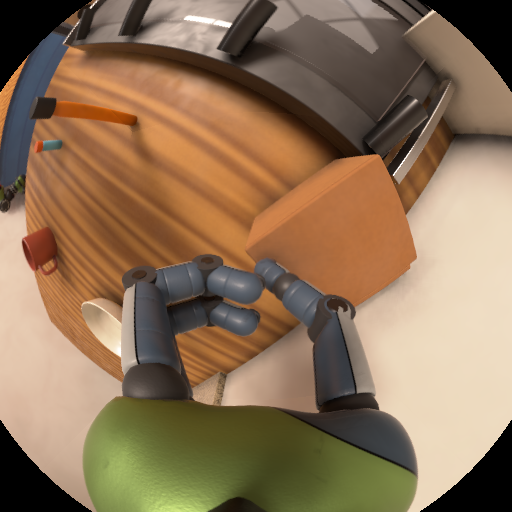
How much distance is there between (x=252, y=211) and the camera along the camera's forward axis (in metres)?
0.210

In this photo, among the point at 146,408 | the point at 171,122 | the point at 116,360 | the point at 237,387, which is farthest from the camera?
the point at 116,360

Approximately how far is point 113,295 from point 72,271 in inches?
6.35

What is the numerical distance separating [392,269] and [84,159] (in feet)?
1.461

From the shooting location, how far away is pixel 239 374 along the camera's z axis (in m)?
0.334

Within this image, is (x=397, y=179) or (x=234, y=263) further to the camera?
(x=234, y=263)

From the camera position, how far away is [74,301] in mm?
345

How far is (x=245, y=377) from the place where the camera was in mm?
308

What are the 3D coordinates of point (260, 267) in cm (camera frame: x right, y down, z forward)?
(0.3, 0.7, 11.6)

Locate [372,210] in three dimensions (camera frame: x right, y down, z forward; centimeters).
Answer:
(8.2, -3.2, 10.8)

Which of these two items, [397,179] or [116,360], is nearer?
[397,179]

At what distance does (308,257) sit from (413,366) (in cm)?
13.6

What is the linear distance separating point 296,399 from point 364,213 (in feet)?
0.733

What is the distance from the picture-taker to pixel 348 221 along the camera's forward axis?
0.373ft

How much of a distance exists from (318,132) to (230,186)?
11.9cm

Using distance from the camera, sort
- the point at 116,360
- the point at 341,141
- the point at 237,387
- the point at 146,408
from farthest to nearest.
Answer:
the point at 116,360, the point at 237,387, the point at 341,141, the point at 146,408

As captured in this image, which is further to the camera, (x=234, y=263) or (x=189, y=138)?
(x=234, y=263)

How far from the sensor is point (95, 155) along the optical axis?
17.8cm

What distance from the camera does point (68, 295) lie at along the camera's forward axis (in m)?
0.339

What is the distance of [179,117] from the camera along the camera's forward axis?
16.2cm

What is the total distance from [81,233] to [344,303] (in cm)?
42.3

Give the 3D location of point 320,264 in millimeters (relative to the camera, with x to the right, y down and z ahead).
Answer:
(48, 6, 130)

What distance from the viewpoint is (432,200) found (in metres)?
0.150
